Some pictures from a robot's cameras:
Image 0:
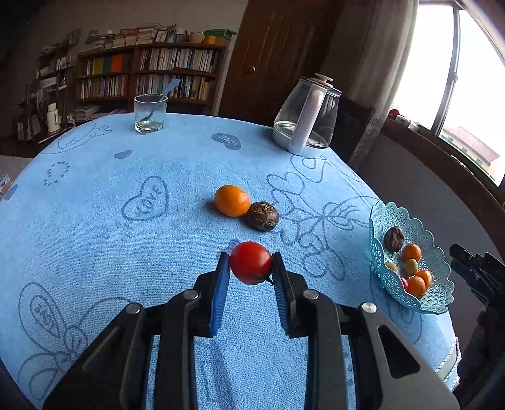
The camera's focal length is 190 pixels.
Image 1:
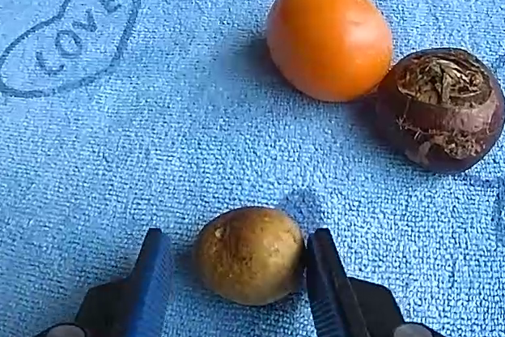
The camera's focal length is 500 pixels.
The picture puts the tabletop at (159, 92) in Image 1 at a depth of 17.2 cm.
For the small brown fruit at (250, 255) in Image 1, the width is 2.6 cm.
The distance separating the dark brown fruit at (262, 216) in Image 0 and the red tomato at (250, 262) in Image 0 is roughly 11.6 cm.
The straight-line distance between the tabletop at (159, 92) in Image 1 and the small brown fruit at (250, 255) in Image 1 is 7.8 cm.
